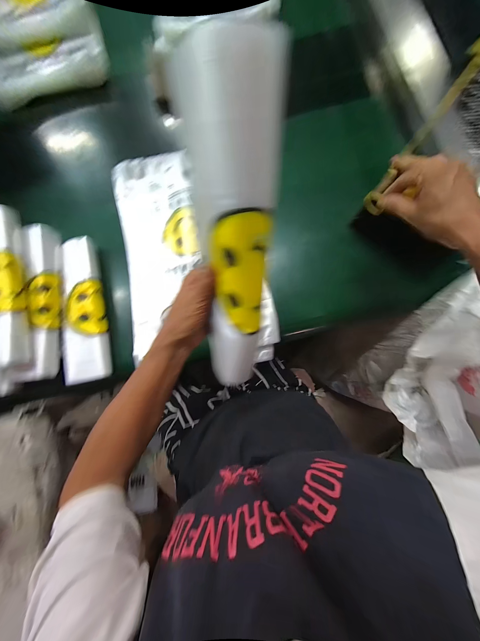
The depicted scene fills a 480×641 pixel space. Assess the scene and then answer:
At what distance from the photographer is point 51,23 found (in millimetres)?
491

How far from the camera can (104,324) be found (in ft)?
1.495

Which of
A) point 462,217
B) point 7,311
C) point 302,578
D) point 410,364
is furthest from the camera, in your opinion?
point 7,311

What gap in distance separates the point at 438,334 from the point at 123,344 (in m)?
0.629

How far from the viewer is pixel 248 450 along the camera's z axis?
330mm

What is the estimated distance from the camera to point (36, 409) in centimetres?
46.1

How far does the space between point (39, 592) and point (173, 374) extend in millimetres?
211

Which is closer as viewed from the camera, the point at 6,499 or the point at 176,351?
the point at 176,351

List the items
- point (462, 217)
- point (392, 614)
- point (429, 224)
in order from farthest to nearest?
point (429, 224)
point (462, 217)
point (392, 614)

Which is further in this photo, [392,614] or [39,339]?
[39,339]

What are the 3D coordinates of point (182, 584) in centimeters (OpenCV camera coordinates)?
(-4.7, 21.7, 17.0)

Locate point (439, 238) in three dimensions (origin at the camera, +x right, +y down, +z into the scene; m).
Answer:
(0.243, -0.099, 0.252)

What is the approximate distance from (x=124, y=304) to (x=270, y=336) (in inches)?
14.15

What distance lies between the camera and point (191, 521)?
0.716ft

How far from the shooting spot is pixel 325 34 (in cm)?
67.6

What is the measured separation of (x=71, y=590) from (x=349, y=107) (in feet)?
3.088

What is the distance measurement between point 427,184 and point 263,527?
1.331 ft

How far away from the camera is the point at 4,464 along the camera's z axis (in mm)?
416

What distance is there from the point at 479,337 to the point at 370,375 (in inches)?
14.17

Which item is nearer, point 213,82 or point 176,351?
point 213,82

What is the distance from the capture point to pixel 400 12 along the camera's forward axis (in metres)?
0.471

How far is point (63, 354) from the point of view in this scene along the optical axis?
433 mm

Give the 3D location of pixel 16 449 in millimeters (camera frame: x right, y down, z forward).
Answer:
(-456, 263, 424)
